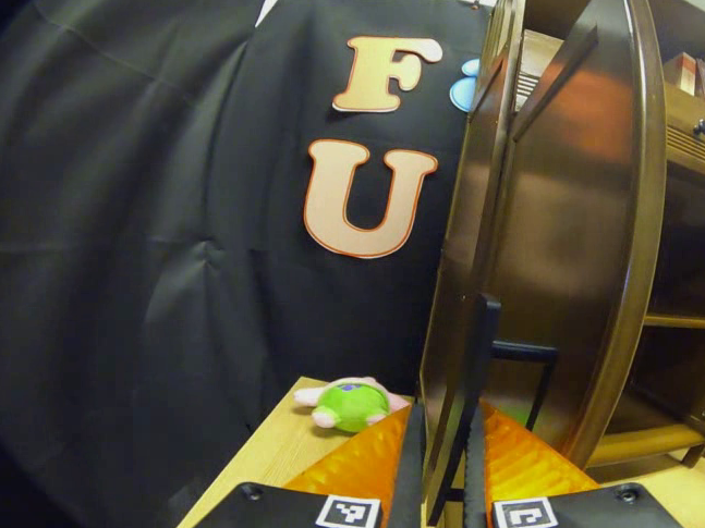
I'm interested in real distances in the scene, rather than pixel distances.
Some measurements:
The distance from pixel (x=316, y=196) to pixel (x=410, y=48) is 56.8 cm.
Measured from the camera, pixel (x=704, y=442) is 31.6 cm away.
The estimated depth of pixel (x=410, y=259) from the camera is 89.5 cm.
